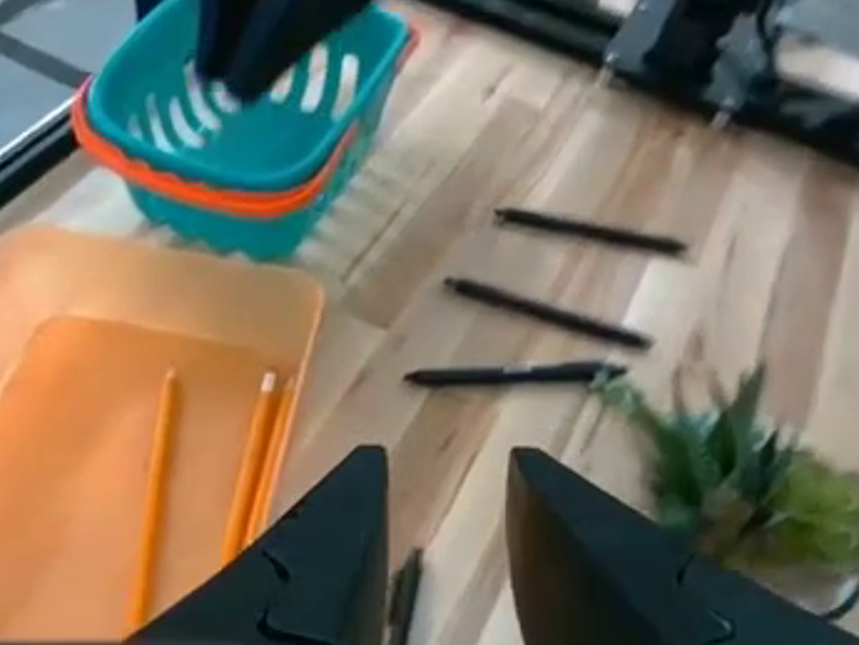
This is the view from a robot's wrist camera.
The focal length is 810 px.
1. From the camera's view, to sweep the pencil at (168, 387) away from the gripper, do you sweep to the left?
yes
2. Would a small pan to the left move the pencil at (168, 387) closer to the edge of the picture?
no
